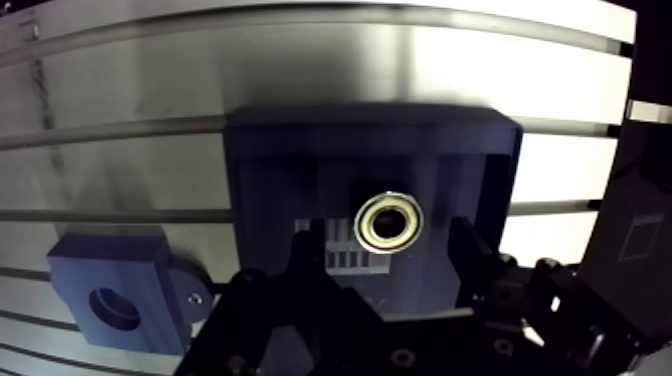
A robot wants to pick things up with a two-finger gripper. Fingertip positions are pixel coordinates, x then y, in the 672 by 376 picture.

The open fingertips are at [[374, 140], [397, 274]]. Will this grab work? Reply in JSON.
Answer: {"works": false, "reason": "blocked"}

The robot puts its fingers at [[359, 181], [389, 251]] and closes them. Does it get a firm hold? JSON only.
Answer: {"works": true}

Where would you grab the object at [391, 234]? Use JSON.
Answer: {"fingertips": [[332, 233], [438, 196]]}

